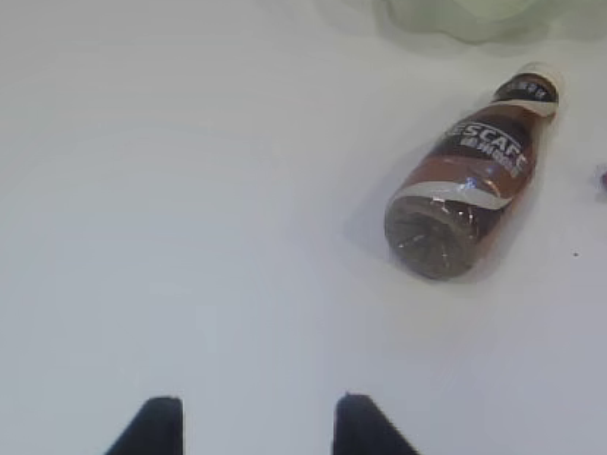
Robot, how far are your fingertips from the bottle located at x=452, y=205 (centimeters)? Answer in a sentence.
The straight-line distance between the gripper tips and the bottle located at x=452, y=205 is 27.1 cm.
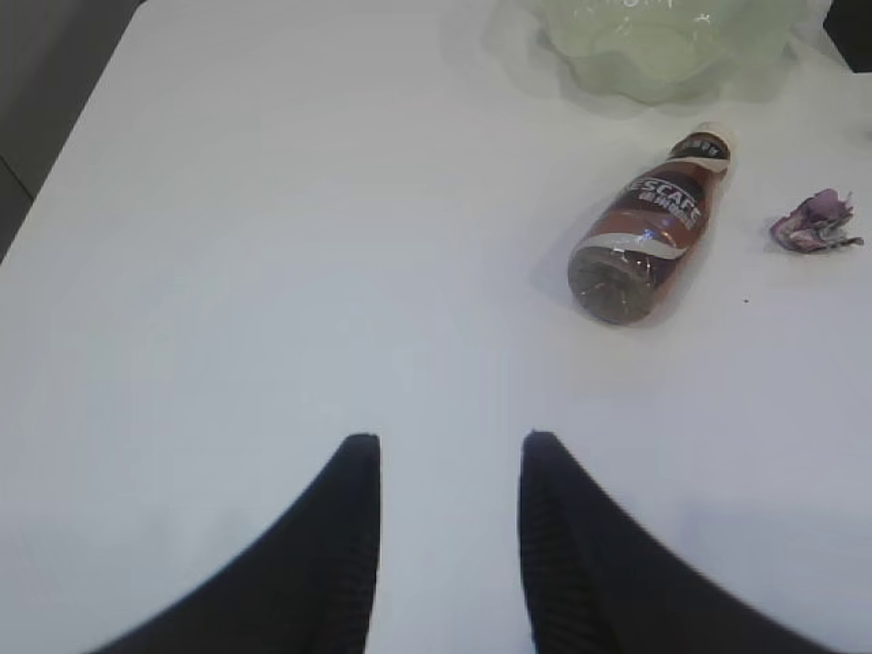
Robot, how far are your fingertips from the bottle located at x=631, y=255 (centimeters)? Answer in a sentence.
The straight-line distance between the gripper tips and the bottle located at x=631, y=255 is 27.1 cm.
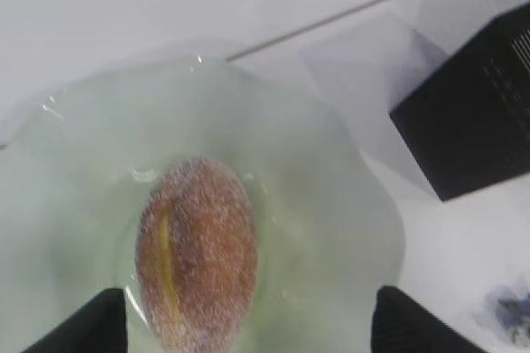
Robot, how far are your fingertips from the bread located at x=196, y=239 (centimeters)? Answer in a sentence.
The straight-line distance between the gripper tips and the bread located at x=196, y=239 is 9.1 cm.
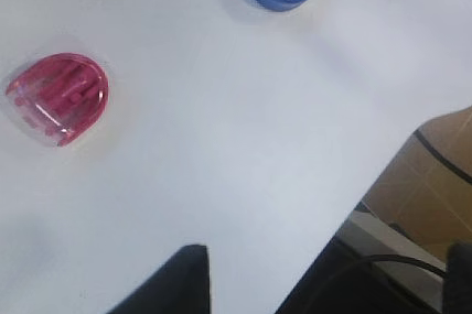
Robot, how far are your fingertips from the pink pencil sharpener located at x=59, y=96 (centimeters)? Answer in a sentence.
The straight-line distance between the gripper tips and the pink pencil sharpener located at x=59, y=96 is 18.8 cm.
